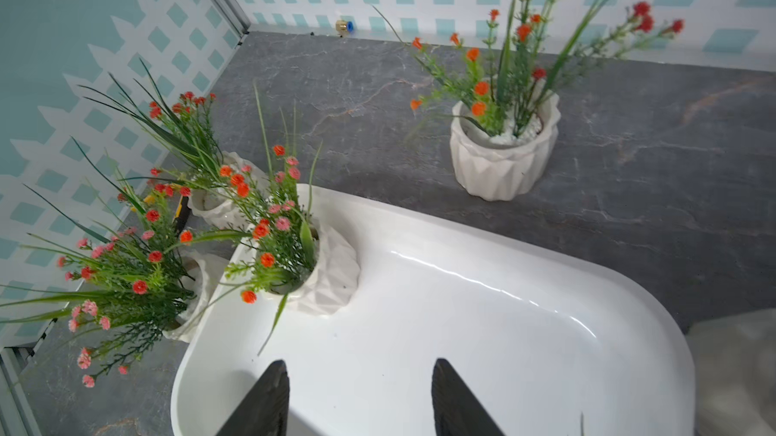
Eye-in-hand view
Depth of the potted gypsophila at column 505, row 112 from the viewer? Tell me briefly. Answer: Approximately 238 millimetres.
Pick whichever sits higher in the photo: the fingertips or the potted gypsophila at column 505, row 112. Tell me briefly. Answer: In the photo, the potted gypsophila at column 505, row 112 appears higher than the fingertips.
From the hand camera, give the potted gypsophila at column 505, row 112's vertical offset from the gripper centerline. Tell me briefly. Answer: The potted gypsophila at column 505, row 112 is 54 millimetres up.
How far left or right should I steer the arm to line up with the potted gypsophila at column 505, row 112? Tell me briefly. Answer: Something like 115 millimetres to the right.
